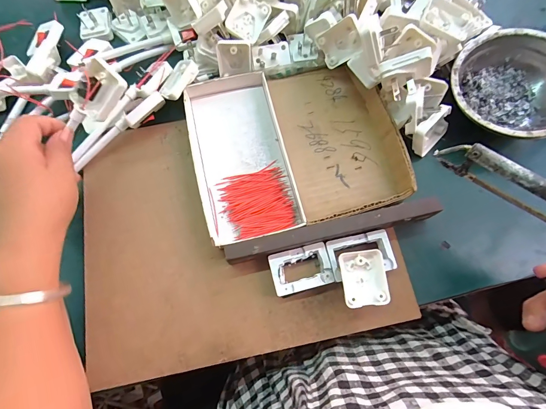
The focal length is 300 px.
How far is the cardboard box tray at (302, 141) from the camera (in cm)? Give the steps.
Opposite edges: (195, 176), (396, 127)
True span ~ 22.3 cm
Span in pixels = sqrt((396 - 195)**2 + (176 - 127)**2) = 207 px
Distance from the camera = focal length * true span / span in pixels = 300 * 22.3 / 207 = 32.3 cm
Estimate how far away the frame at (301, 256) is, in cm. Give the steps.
Opposite edges: (272, 277), (329, 262)
True span ~ 5.8 cm
Span in pixels = sqrt((329 - 272)**2 + (277 - 262)**2) = 59 px
Distance from the camera = focal length * true span / span in pixels = 300 * 5.8 / 59 = 29.5 cm
